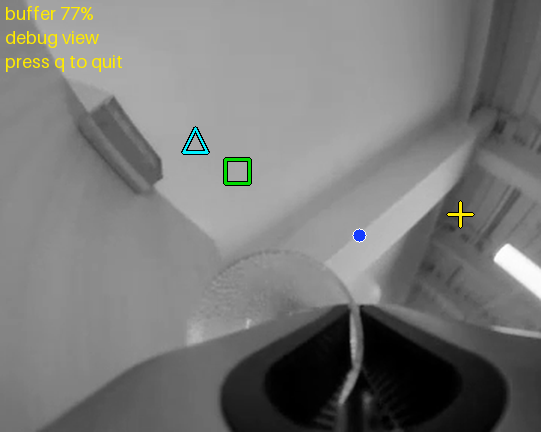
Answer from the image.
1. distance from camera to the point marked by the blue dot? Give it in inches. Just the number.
40.6
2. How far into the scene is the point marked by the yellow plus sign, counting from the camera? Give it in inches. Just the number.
80.4
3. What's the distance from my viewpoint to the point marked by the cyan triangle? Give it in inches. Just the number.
26.9
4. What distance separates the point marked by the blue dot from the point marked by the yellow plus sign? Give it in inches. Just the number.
79.9
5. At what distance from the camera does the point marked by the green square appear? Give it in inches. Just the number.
32.2
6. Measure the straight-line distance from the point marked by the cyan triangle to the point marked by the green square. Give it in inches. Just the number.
7.4
